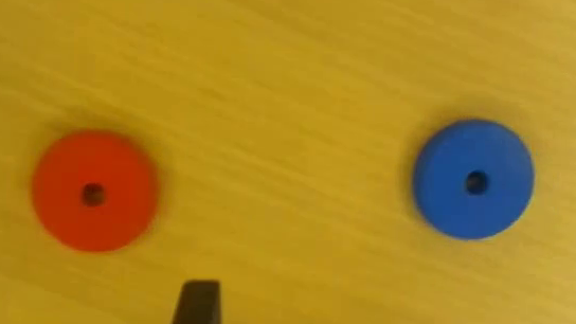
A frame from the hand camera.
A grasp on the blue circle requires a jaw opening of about 38 mm.
